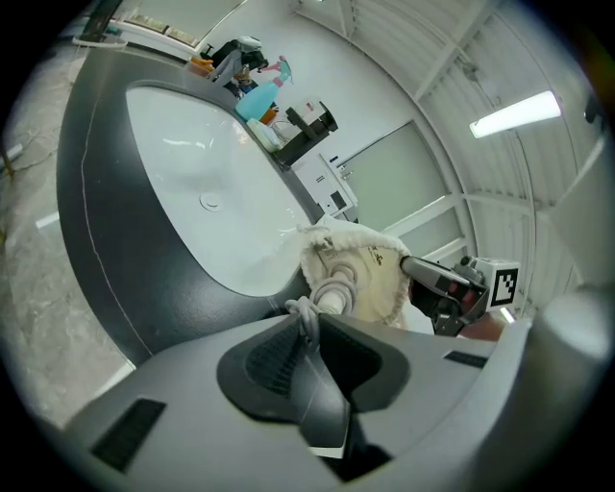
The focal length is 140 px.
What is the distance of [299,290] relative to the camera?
182mm

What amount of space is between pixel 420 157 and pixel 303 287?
3.16 meters

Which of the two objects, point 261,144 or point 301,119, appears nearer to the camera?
point 301,119

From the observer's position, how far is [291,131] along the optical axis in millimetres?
2164

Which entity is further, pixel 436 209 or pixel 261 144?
pixel 436 209

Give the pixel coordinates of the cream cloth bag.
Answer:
(380, 280)

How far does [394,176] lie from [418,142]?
801mm

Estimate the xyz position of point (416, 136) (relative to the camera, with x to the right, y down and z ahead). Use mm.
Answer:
(1938, -1925, 1846)

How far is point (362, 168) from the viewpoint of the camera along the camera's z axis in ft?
7.68

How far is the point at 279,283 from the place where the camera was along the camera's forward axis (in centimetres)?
16.4

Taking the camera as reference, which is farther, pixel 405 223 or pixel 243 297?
pixel 405 223

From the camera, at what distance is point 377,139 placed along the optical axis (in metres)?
2.03

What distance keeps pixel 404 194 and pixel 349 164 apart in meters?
1.15

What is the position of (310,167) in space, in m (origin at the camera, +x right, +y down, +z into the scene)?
(0.054, -1.190, 2.067)

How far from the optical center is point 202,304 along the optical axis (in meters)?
0.09

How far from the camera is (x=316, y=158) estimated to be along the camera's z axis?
6.514 feet

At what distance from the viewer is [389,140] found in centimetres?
202.3

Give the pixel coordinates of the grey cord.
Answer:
(306, 310)

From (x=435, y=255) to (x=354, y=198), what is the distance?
2.13m
